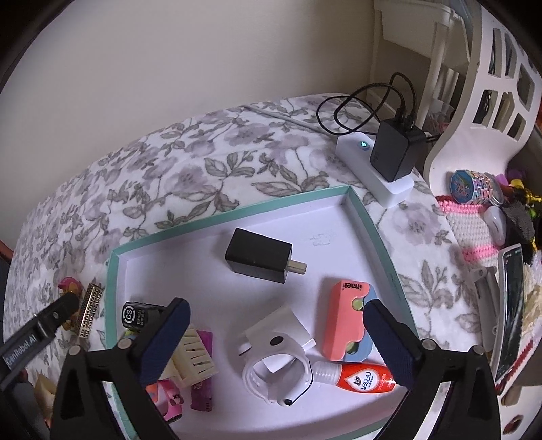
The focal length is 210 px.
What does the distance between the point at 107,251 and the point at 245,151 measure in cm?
25.1

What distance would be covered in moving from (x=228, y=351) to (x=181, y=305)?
96 millimetres

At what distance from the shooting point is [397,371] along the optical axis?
6.2 cm

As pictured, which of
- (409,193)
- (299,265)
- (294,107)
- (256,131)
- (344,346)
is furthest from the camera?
(294,107)

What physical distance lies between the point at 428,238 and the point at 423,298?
7.3cm

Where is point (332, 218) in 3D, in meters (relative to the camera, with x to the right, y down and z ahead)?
(0.061, -0.021, 0.216)

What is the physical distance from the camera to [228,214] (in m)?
0.20

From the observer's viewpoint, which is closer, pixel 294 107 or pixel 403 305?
pixel 403 305

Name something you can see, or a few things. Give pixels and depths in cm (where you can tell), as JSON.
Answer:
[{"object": "white ring-shaped holder", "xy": [278, 359]}, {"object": "black charger plug", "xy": [259, 261], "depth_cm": 16.1}]

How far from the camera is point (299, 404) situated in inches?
5.29

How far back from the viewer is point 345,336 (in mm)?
142

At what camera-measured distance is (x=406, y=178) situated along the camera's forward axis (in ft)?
0.67

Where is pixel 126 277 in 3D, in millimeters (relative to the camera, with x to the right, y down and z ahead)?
(-181, 48, 206)

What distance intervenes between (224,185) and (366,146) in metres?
0.19

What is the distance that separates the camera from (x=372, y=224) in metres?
0.18

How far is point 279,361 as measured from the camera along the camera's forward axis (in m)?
0.13

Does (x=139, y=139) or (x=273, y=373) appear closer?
(x=273, y=373)

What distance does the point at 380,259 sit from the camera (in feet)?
0.58
